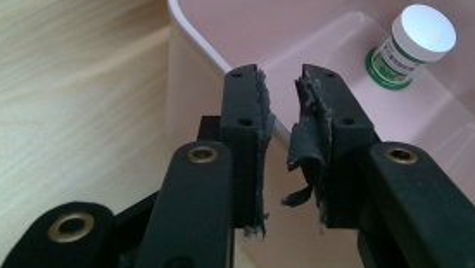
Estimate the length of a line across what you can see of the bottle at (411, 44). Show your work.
Actual size ≈ 6.5 cm
Edges: (376, 80), (442, 14)
Apparent size = √((442 − 376)² + (80 − 14)²) = 93 px
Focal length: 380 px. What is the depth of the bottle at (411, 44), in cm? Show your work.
Depth = focal length × actual size ÷ apparent size = 380 × 6.5 ÷ 93 = 26.6 cm
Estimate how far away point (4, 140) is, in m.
0.21
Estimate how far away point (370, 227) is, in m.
0.07
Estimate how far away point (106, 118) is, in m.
0.23
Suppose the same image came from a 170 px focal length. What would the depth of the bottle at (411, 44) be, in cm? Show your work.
Depth = focal length × actual size ÷ apparent size = 170 × 6.5 ÷ 93 = 11.9 cm
